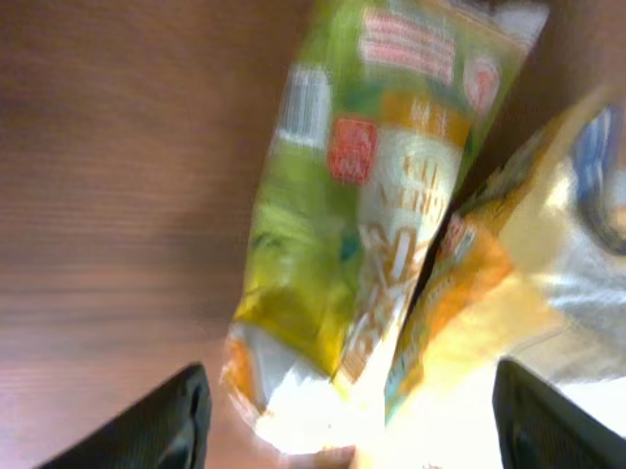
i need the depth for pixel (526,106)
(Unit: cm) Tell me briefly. Roughly 15.3cm.
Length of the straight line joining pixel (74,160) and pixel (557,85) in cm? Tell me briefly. Close to 17.2cm.
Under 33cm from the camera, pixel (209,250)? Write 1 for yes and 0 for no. 1
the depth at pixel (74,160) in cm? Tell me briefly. It's roughly 14.2cm from the lens.
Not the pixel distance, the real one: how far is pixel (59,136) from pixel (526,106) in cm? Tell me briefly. It's about 16.1cm.
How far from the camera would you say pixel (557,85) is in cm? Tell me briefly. That's 15.2cm.
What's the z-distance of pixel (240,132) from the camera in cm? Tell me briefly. It's roughly 14.5cm from the lens.
